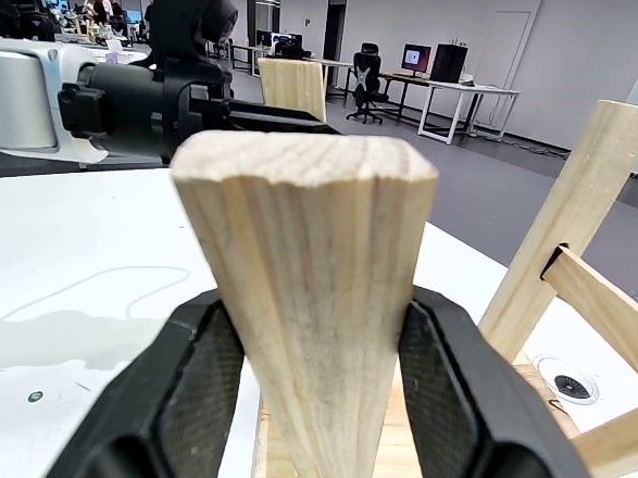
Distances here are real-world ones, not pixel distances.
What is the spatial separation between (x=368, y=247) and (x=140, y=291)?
13.27 inches

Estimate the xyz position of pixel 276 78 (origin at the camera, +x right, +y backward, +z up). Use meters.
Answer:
(-0.025, -0.209, 0.096)

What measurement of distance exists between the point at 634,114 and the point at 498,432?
17.3 centimetres

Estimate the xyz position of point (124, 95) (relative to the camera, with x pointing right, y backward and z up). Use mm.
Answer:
(-103, -183, 76)

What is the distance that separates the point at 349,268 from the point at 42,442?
0.257 m

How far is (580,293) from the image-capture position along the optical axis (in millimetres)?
169

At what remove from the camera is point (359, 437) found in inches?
4.43

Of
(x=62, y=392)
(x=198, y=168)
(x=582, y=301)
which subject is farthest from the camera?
(x=62, y=392)

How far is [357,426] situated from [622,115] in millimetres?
178

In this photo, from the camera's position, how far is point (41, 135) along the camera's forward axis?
7.50 inches

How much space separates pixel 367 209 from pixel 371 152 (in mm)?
13

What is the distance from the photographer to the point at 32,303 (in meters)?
0.303

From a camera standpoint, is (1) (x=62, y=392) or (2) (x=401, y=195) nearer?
(2) (x=401, y=195)

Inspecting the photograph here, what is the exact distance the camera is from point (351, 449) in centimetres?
11.8

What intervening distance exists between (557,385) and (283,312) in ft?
1.109

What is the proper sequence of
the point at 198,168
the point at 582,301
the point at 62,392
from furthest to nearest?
the point at 62,392 → the point at 582,301 → the point at 198,168

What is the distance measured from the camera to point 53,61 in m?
0.181

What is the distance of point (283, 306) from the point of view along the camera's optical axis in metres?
0.070

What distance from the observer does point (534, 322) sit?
214 millimetres

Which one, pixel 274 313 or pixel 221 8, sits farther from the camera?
pixel 221 8

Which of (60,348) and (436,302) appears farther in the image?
(60,348)

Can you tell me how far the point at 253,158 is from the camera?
2.47 inches

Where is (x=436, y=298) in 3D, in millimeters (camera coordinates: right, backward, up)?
(29, -80, -15)
